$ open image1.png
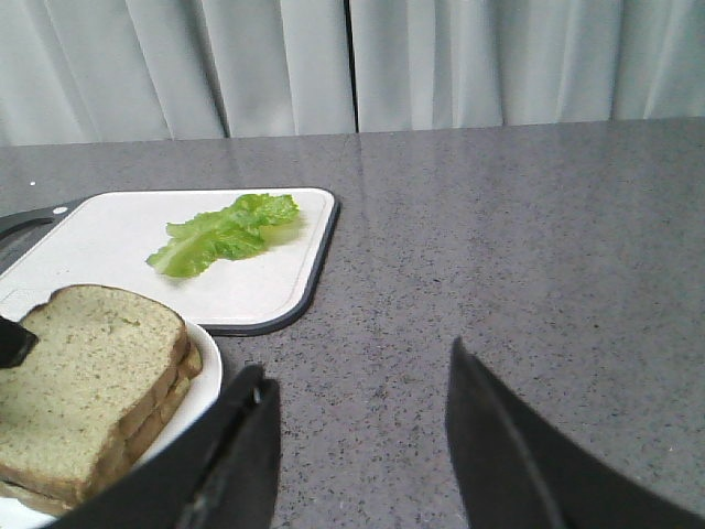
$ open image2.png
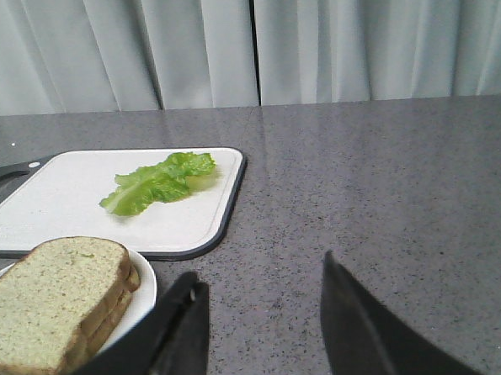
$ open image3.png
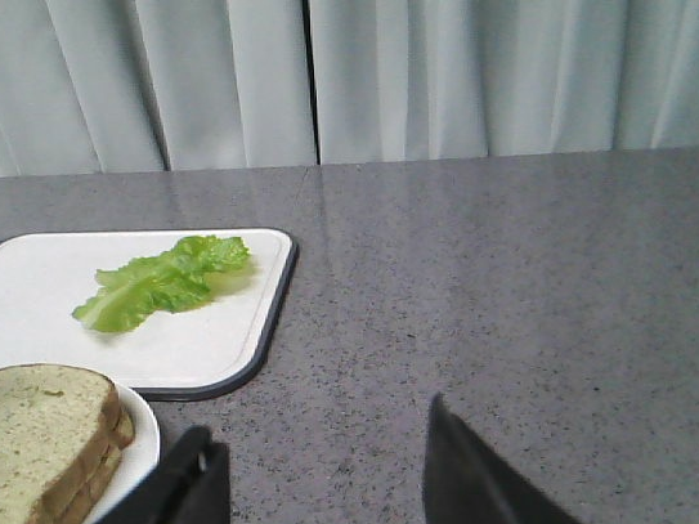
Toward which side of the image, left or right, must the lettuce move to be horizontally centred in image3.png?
Right.
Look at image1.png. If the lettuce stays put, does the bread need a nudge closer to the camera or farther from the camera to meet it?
Farther.
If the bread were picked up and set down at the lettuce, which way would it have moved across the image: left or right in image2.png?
Right.
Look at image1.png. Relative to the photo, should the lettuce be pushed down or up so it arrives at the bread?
Down.
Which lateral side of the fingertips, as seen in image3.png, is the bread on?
Left.
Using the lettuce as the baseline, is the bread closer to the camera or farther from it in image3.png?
Closer.
